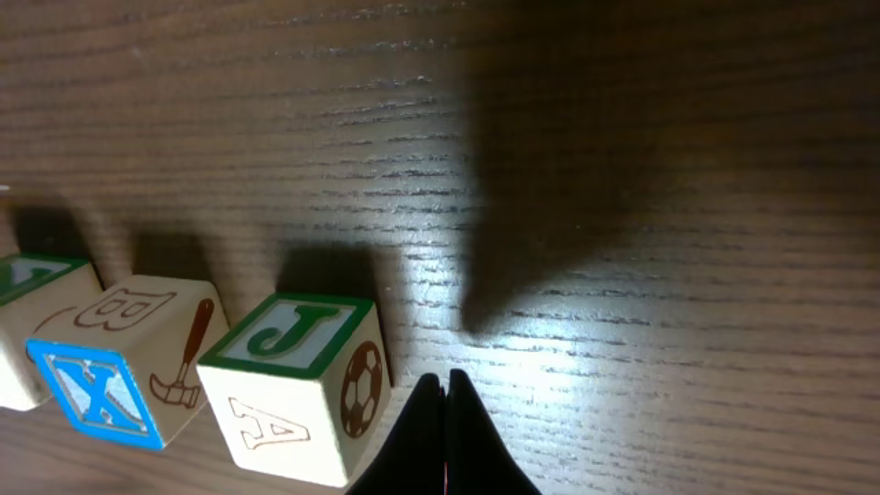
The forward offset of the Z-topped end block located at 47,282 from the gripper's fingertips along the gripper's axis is 3.1 cm.
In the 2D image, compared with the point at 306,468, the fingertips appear higher.
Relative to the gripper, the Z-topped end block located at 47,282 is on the left.
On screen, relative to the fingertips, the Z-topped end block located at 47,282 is higher.
